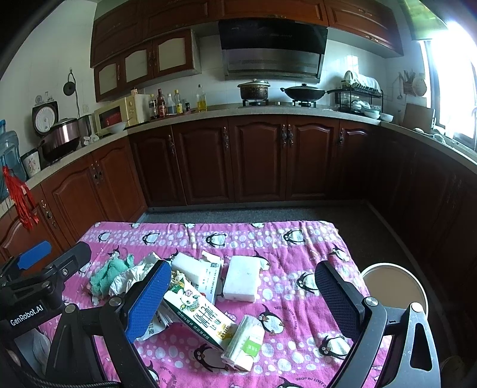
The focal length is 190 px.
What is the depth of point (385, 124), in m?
0.95
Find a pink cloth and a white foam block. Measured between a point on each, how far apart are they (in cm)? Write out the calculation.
Pink cloth: pixel (290, 358), depth ≈ 19.8 cm
White foam block: pixel (242, 281), depth ≈ 30.8 cm
Difference in the image plane ≈ 11.6 cm
Depth difference = 30.8 - 19.8 = 11.0 cm
Straight-line distance = √(difference in the image plane² + depth difference²) = √(11.6² + 11.0²) = 16.0 cm
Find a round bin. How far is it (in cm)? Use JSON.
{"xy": [388, 282], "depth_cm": 40.8}
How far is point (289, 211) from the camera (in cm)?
143.9
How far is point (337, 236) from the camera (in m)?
0.42
